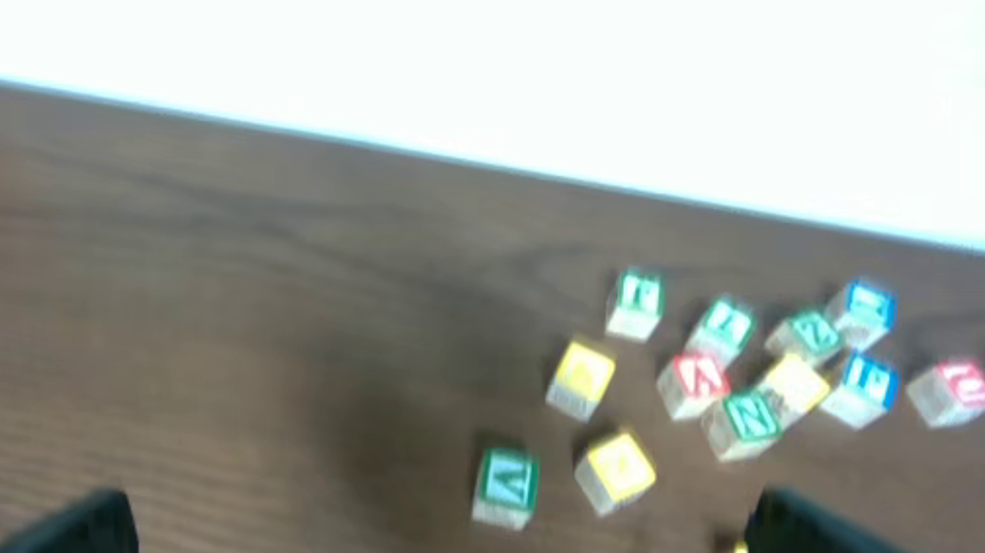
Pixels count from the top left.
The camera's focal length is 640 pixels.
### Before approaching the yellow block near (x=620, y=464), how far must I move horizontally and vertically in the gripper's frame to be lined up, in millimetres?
104 millimeters right and 168 millimeters down

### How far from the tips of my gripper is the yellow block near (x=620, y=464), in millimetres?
289 millimeters

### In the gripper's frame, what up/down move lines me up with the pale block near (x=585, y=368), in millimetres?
137 millimeters down

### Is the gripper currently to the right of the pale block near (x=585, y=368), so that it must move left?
no

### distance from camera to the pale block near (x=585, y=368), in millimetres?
391 millimeters

